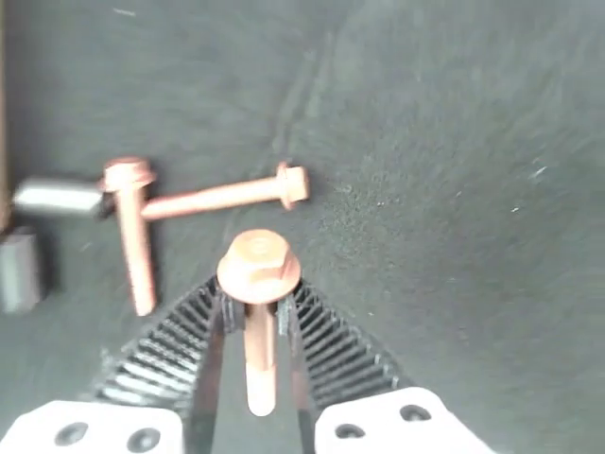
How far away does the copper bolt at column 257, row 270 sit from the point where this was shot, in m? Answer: Around 0.113 m.
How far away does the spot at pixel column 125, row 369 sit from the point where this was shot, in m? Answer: Around 0.088 m.
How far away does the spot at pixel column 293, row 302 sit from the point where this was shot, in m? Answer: Around 0.114 m.
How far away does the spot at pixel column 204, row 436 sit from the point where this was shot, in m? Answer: Around 0.087 m.
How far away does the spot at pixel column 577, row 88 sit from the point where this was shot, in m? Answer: Around 0.170 m.
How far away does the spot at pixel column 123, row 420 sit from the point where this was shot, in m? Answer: Around 0.074 m.
